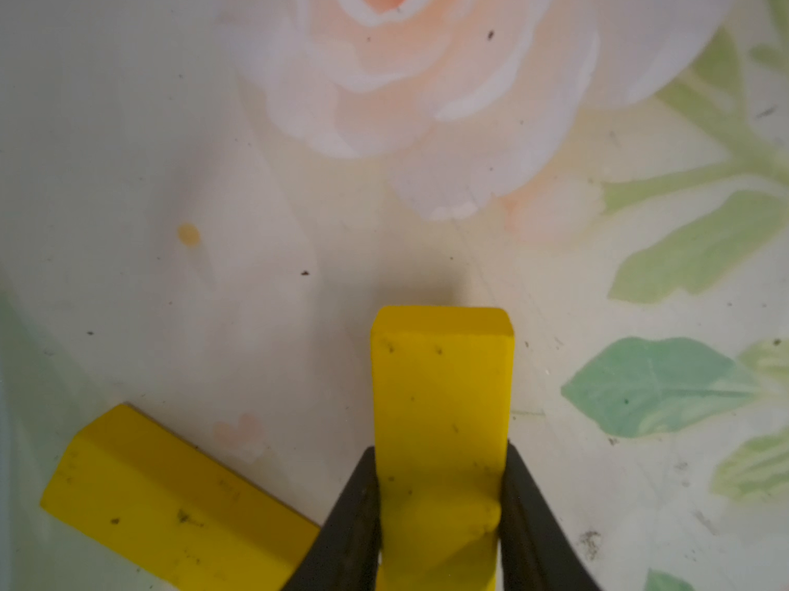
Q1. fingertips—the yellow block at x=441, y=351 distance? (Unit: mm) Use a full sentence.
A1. From the end effector fingertips to the yellow block at x=441, y=351 it is 41 mm.

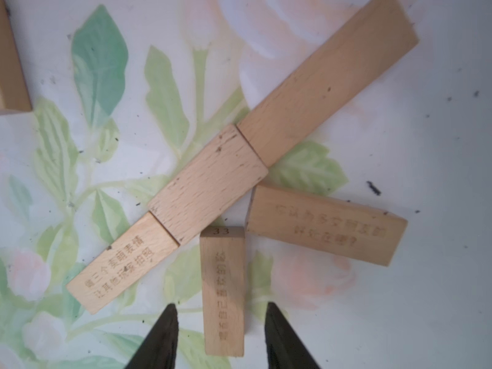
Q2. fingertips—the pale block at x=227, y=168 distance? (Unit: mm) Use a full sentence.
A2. From the end effector fingertips to the pale block at x=227, y=168 it is 63 mm.

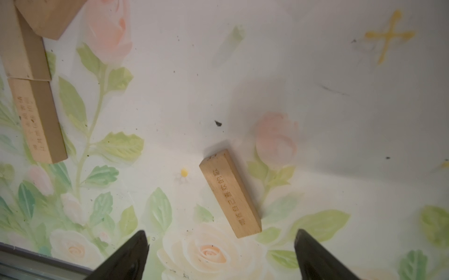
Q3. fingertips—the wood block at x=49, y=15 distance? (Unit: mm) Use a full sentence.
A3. From the end effector fingertips to the wood block at x=49, y=15 it is 201 mm.

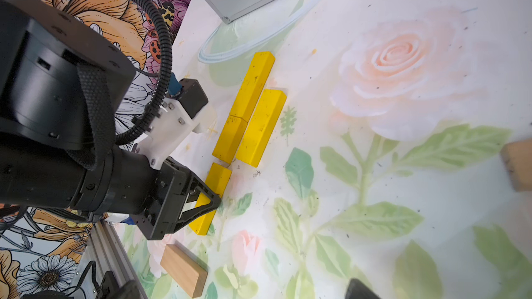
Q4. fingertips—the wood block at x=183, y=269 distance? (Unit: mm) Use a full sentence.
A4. From the end effector fingertips to the wood block at x=183, y=269 it is 218 mm.

